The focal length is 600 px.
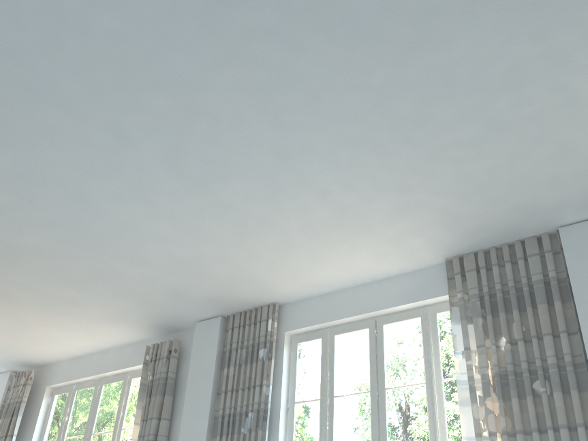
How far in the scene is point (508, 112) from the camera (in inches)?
150

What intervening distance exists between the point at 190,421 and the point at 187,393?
32 cm

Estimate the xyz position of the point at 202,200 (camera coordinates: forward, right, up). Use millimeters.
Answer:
(4805, -731, 157)

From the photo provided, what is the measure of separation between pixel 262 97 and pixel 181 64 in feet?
1.76

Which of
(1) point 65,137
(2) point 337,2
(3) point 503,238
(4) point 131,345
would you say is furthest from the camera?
(4) point 131,345

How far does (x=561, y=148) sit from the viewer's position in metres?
4.07

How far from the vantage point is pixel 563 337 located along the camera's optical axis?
14.6 ft

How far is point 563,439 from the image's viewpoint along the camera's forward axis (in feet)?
13.6

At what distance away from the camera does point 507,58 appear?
3441 millimetres

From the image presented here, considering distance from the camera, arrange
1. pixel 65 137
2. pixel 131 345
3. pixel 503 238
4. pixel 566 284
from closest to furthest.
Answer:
1. pixel 65 137
2. pixel 566 284
3. pixel 503 238
4. pixel 131 345

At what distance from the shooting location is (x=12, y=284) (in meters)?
6.27

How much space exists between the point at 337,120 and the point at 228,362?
11.0 feet

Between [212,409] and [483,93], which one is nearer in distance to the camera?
[483,93]

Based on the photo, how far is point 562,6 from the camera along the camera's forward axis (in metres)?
3.13

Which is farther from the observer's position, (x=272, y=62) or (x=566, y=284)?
(x=566, y=284)

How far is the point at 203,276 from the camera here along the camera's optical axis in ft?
19.4

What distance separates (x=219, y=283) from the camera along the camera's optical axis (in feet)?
19.8

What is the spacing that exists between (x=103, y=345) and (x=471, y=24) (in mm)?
6122

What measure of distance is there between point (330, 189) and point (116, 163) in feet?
5.24

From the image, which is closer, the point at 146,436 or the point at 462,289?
the point at 462,289

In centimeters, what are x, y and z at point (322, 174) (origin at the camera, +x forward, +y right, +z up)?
(444, 21, 34)

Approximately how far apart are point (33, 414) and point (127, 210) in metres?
4.58

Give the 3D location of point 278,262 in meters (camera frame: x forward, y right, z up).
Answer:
(5.59, -0.15, -0.38)
